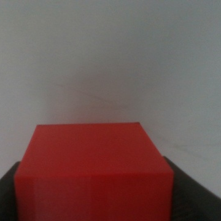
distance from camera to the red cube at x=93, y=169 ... 9 centimetres.
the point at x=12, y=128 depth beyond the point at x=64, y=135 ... 2 centimetres.
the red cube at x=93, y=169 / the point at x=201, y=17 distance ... 10 centimetres.
